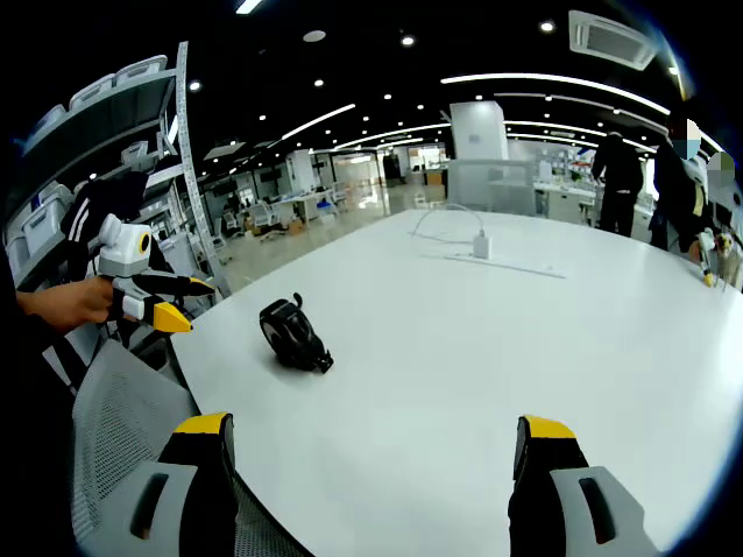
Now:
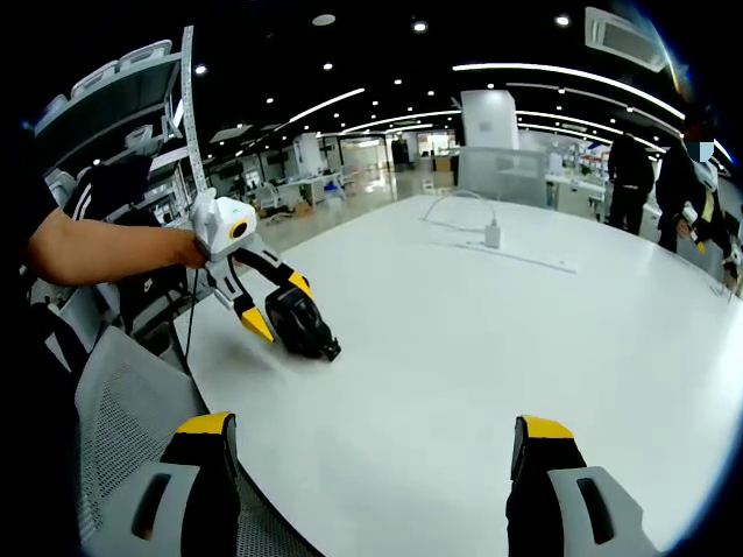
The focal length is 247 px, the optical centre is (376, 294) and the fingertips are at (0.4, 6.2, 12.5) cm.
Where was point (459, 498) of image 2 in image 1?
[455, 501]
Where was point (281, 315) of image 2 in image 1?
[274, 329]
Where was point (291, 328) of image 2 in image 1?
[285, 341]
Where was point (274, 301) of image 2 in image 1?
[267, 315]
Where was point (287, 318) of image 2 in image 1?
[280, 332]
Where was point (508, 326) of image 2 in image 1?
[498, 333]
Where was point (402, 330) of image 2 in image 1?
[393, 341]
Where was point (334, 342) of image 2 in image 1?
[326, 355]
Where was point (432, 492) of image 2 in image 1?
[428, 496]
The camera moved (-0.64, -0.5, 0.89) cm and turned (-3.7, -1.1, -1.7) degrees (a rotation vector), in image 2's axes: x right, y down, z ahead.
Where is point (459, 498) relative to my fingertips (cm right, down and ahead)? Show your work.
In image 1: (455, 501)
Lens distortion: noticeable, but triangulation still works here
Without the rotation = (455, 501) rotated by (3.7, 1.1, 1.7) degrees = (450, 478)
Parallax in y = 478 - 498 = -20 px
Pixels from centre = 478 - 294 = 184 px
Depth = (focal length · move down - pixels from centre · move ahead) / parallax = (247 · (-0.5) - 184 · 0.89) / (-20) = (-123.5 - 163.76) / (-20) = -287.26 / (-20) = 14.4 cm
Right of the camera ≈ 6.9 cm
Down from the camera ≈ 16.8 cm
From the fingertips = (right, down, depth) - fingertips = (6.9, 16.8, 14.4) - (0.4, 6.2, 12.5) = (6.5, 10.6, 1.9) cm
Would the fingertips close on that exact spot? no
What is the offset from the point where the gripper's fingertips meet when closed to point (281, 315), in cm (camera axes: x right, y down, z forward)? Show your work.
In image 1: (274, 329)
Lens distortion: small
Without the rotation = (274, 329) rotated by (3.7, 1.1, 1.7) degrees = (279, 310)
Parallax in y = 310 - 315 = -5 px, too small to triangulate
Depth ≈ 28.8 cm
Right of the camera ≈ -11.7 cm
Down from the camera ≈ 2.5 cm
From the fingertips = (right, down, depth) - fingertips = (-11.7, 2.5, 28.8) - (0.4, 6.2, 12.5) = (-12.1, -3.7, 16.3) cm
Would the fingertips close on that exact spot? no
